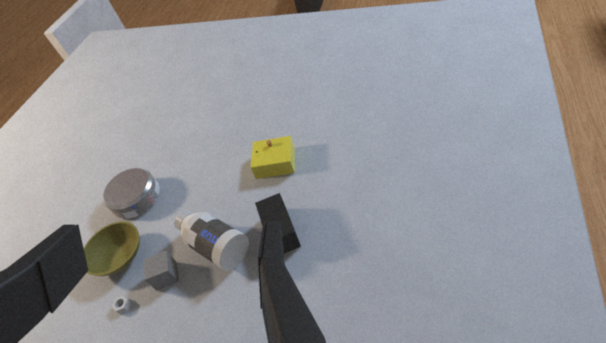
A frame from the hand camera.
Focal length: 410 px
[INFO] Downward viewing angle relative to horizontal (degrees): 47 degrees
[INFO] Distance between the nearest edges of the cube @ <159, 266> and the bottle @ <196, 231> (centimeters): 2.5 centimetres
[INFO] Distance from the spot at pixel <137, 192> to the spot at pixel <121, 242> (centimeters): 8.0 centimetres
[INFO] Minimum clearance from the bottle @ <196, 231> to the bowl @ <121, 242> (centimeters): 5.5 centimetres
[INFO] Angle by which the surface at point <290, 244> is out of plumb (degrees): 0 degrees
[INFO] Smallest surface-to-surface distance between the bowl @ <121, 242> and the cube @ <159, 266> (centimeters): 2.7 centimetres
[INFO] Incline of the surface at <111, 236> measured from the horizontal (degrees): 50 degrees
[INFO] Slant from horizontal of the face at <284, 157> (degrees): 0 degrees
